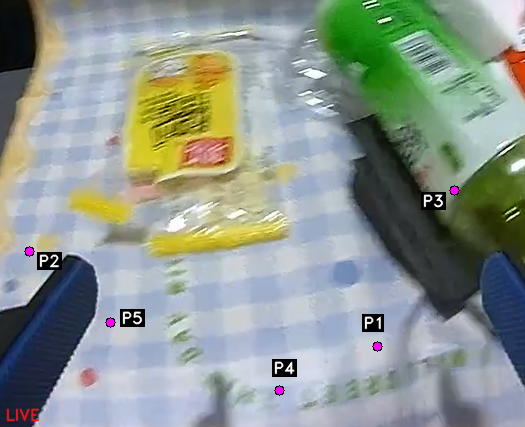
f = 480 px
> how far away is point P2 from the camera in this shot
Looking through the camera, point P2 is about 0.282 m away.
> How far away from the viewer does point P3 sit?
The depth of point P3 is 0.184 m.
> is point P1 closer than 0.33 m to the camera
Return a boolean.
true
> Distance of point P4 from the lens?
In this image, the depth of point P4 is roughly 0.222 m.
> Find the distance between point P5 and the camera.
Along the camera's viewing axis, point P5 is 0.251 m out.
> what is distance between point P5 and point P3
The estimated distance from point P3 to point P5 is 0.187 m.
